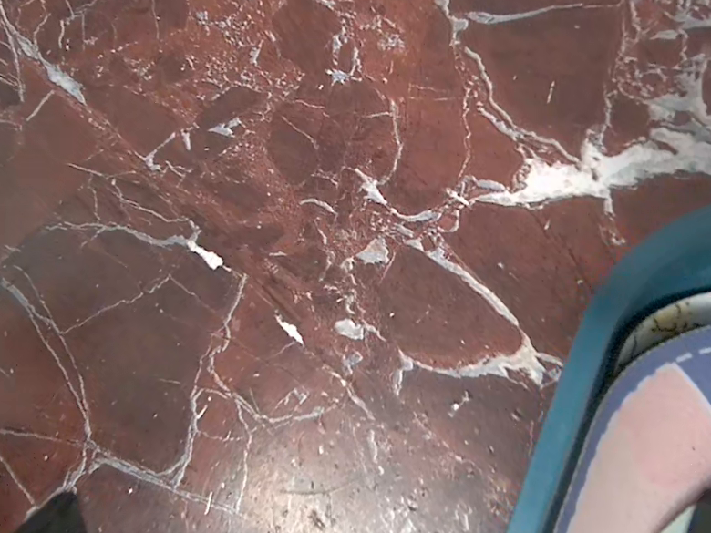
Which has the larger depth value, point (16, 476) or point (414, 210)?
Options: point (16, 476) | point (414, 210)
Answer: point (16, 476)
Tell me the distance from the viewpoint to point (305, 526).
Options: 532 millimeters | 1041 millimeters | 272 millimeters
Answer: 272 millimeters
Does point (38, 269) appear closer to the camera than point (381, 125) in this picture?
Options: No | Yes
Answer: No
In this image, which is closer: point (46, 512) or point (68, 432)?
Options: point (46, 512) | point (68, 432)
Answer: point (46, 512)
I'm wondering how far point (46, 512) is from point (16, 476).
Options: 475 millimeters | 269 millimeters
Answer: 269 millimeters
How far is point (68, 432) away from point (305, 526)?
Options: 232 millimeters | 71 millimeters | 129 millimeters | 40 millimeters
Answer: 129 millimeters
